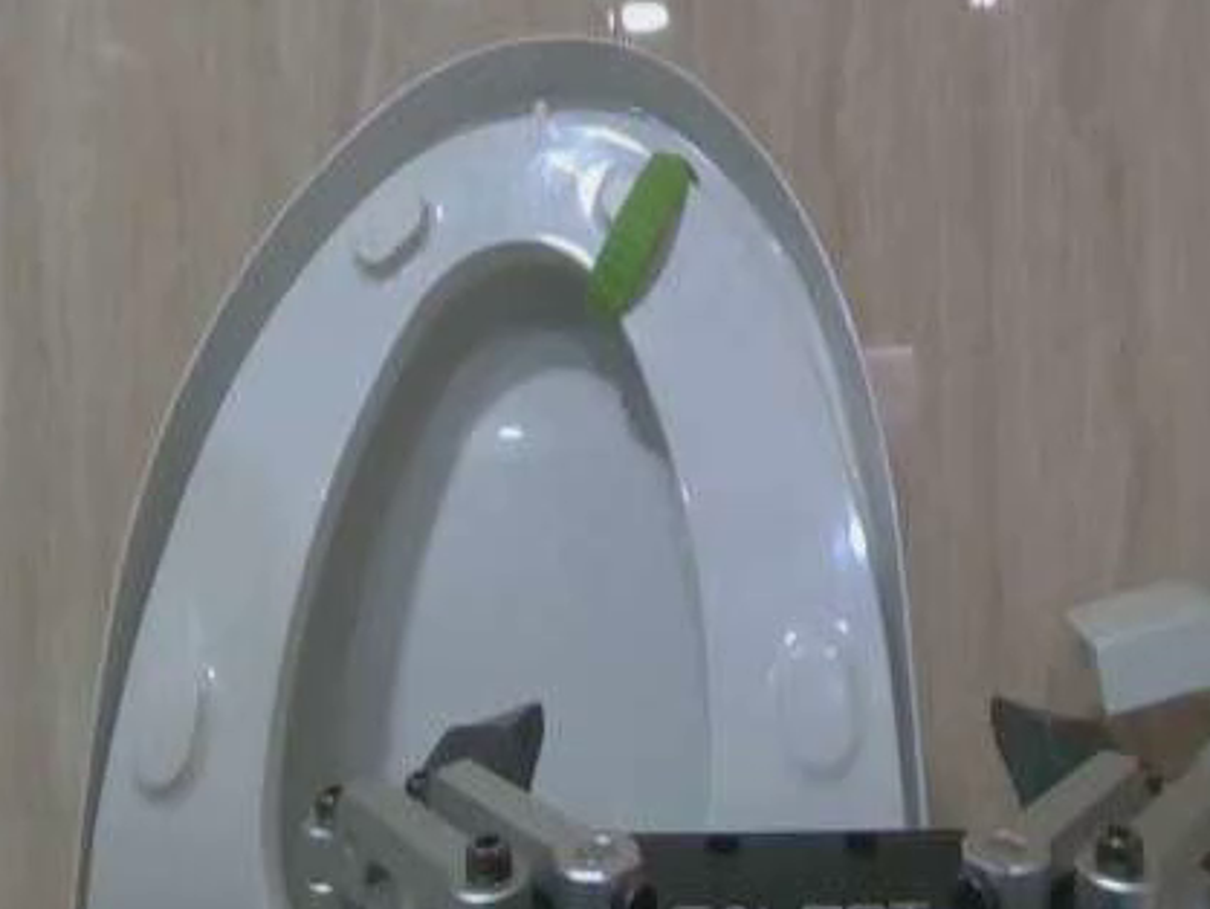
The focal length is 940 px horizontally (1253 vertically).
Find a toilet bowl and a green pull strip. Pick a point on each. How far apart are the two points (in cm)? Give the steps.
Toilet bowl: at (447, 496), depth ≈ 50.1 cm
Green pull strip: at (646, 221), depth ≈ 45.8 cm
Difference across the image ≈ 15.1 cm
Depth difference = 50.1 - 45.8 = 4.3 cm
Distance = √(difference across the image² + depth difference²) = √(15.1² + 4.3²) = 15.7 cm
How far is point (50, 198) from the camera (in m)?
0.793
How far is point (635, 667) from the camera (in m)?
0.480
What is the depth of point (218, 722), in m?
0.424
